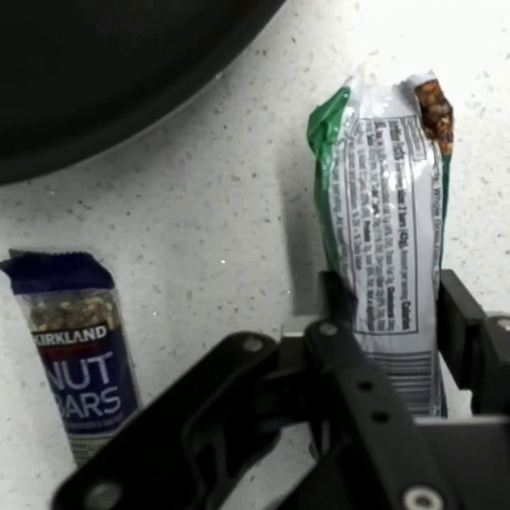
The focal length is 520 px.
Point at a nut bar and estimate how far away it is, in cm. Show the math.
Location: (80, 347)
Edge pixels: (41, 360), (122, 327)
Span in the image = sqrt((122 - 41)^2 + (360 - 327)^2) = 87 px
Physical span ≈ 3.3 cm
Depth = focal length * physical span / span in the image = 520 * 3.3 / 87 = 19.7 cm
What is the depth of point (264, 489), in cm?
24.0
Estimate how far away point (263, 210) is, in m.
0.207
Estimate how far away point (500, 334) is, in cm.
12.4
